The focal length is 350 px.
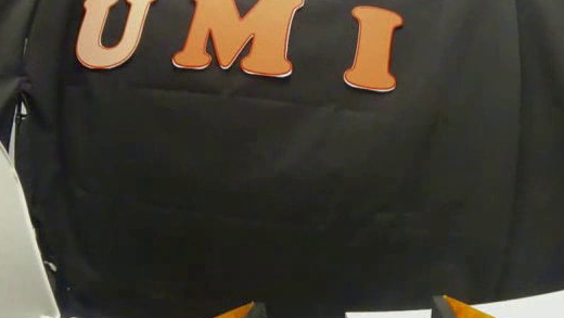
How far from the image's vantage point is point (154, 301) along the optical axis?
1.165 m

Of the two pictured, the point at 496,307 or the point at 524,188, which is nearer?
the point at 496,307

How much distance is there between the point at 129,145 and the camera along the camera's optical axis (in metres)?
1.130

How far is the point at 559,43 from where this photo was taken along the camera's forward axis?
819 mm

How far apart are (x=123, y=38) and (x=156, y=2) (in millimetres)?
187

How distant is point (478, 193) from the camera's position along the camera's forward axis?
1.025 metres

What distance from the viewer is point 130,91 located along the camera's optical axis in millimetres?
1115

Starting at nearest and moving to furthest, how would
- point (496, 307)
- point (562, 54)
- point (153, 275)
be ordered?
point (496, 307) → point (562, 54) → point (153, 275)

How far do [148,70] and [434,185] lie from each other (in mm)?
1051

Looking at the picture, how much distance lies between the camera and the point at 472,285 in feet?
3.398

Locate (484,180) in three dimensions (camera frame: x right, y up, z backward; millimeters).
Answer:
(666, -86, -1022)

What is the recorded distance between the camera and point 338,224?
1.070 m

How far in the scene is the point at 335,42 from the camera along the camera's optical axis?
1044 millimetres

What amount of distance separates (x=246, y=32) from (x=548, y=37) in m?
1.027

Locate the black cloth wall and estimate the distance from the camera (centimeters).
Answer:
[300, 194], 107.5 centimeters

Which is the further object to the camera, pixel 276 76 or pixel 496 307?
pixel 276 76

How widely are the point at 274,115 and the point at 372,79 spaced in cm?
33.0

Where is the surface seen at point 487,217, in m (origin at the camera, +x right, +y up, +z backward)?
(0.686, -0.235, -1.023)
